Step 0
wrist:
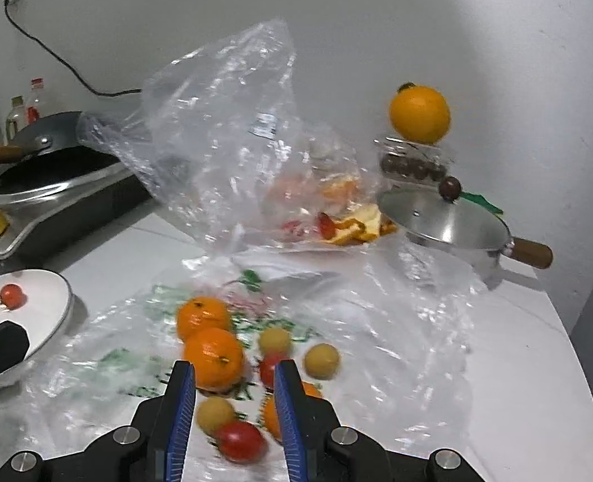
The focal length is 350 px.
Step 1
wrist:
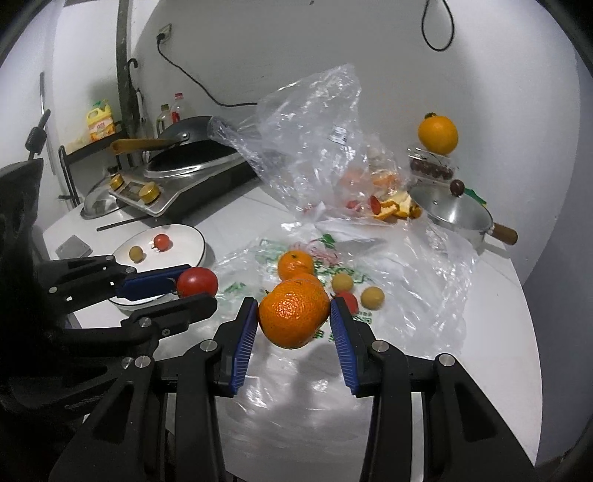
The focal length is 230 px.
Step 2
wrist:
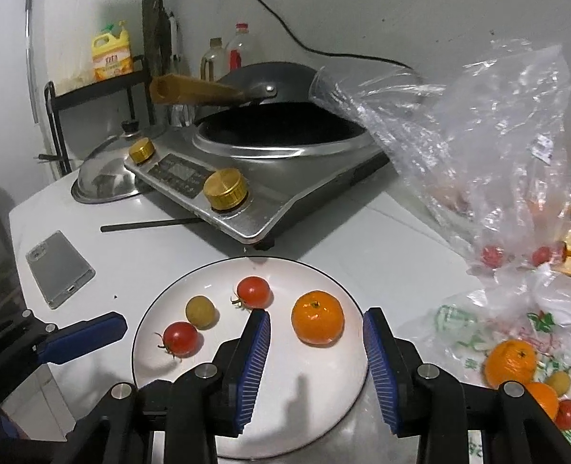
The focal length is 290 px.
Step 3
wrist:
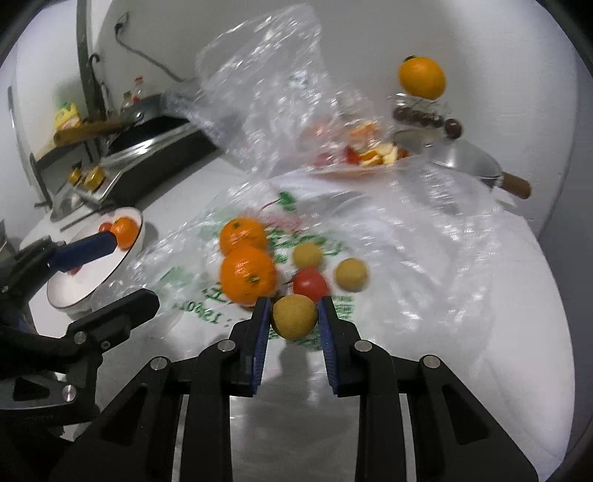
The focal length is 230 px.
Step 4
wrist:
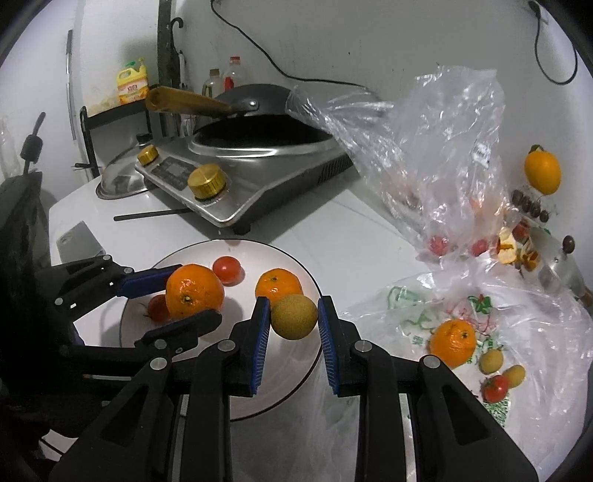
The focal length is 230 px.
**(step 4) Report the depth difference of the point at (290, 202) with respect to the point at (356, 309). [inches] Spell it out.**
six inches

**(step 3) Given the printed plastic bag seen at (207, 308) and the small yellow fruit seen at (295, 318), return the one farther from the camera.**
the printed plastic bag

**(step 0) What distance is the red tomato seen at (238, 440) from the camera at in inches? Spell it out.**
seven inches

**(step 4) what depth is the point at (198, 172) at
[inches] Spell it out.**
nine inches

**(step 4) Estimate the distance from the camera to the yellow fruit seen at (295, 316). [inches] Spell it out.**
four inches

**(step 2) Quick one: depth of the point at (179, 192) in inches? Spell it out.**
twelve inches

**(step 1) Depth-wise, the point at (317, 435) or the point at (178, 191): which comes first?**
the point at (317, 435)

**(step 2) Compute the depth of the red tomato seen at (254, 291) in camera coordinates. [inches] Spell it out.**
nine inches

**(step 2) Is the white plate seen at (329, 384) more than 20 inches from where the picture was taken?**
no

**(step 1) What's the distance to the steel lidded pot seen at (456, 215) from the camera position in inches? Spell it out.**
thirteen inches

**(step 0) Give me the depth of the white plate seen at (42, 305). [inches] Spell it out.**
eleven inches

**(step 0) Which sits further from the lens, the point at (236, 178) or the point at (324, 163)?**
the point at (324, 163)

